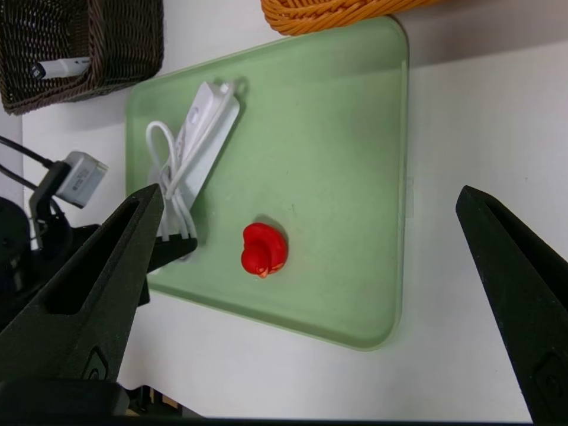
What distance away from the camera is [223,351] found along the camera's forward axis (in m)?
0.427

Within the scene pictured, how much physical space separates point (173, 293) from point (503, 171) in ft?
1.223

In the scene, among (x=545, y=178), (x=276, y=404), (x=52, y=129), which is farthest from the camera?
(x=52, y=129)

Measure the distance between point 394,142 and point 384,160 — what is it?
0.052 ft

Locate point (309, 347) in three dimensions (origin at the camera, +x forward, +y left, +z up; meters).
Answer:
(0.356, -0.023, -0.125)

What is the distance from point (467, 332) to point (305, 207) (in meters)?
0.163

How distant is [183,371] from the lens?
47.2 centimetres

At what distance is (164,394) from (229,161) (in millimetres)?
329

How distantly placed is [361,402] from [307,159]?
8.48 inches

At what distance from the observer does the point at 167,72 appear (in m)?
0.474

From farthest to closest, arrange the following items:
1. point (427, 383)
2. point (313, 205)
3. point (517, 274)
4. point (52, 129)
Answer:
point (52, 129) > point (313, 205) > point (427, 383) > point (517, 274)

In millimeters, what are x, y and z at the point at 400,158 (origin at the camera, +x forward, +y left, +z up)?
(295, -89, 42)

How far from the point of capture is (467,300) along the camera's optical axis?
0.896 feet

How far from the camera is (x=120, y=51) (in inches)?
16.36

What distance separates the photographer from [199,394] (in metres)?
0.454

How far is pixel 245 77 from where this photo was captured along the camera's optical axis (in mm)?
392

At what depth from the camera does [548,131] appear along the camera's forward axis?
0.243 meters

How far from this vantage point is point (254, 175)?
38.9cm

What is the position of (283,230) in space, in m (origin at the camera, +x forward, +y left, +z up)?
(0.368, 0.001, -0.017)

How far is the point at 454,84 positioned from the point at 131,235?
259 millimetres

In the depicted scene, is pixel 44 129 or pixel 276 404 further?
pixel 44 129

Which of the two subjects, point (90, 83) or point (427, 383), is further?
point (90, 83)
